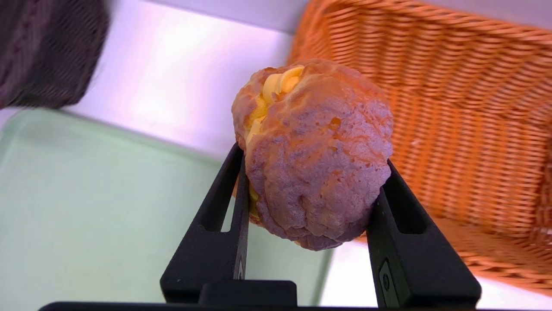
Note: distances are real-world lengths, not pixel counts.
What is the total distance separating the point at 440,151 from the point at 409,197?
0.222m

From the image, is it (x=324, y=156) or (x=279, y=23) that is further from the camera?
(x=279, y=23)

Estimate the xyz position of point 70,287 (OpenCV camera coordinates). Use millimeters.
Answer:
(-215, 134, 286)

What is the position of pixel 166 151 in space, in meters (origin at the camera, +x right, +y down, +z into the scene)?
(-0.124, -0.006, 0.310)

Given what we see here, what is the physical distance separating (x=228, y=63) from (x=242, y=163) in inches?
9.58

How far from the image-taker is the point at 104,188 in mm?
305

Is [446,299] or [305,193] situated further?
[305,193]

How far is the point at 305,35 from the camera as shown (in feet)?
0.722

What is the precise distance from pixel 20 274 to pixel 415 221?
0.386 m

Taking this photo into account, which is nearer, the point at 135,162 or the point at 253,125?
the point at 253,125

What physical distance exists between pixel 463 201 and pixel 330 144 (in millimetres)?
249

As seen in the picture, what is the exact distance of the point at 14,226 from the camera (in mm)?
301

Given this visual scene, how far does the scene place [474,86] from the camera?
10.53 inches

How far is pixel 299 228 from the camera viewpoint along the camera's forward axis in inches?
4.17

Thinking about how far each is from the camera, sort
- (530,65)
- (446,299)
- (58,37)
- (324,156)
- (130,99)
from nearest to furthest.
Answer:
1. (446,299)
2. (324,156)
3. (530,65)
4. (58,37)
5. (130,99)

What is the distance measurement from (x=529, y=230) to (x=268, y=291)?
310 mm

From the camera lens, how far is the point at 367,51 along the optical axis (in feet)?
0.898

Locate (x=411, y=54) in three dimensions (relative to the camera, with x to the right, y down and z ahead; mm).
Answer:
(125, -96, 261)

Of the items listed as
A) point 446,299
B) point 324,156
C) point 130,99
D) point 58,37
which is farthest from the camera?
point 130,99

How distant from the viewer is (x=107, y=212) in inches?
11.79

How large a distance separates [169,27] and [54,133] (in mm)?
183

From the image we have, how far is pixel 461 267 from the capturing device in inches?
2.90

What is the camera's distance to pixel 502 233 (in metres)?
0.263
